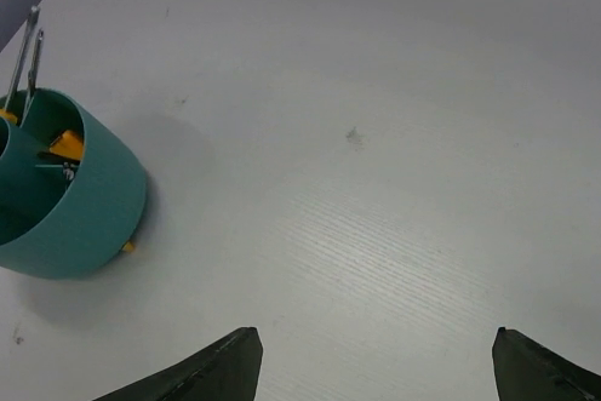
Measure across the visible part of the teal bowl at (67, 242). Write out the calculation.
Real size: about 13.5 cm
Edges: (24, 272), (101, 124)
Apparent size = sqrt((101 - 24)^2 + (272 - 124)^2) = 167 px
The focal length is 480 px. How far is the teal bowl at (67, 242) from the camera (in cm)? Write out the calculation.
Distance = focal length * real size / apparent size = 480 * 13.5 / 167 = 38.8 cm
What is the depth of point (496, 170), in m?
0.388
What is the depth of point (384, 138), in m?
0.420
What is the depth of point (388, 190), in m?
0.402
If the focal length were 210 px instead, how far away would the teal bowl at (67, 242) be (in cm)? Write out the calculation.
Distance = focal length * real size / apparent size = 210 * 13.5 / 167 = 17.0 cm
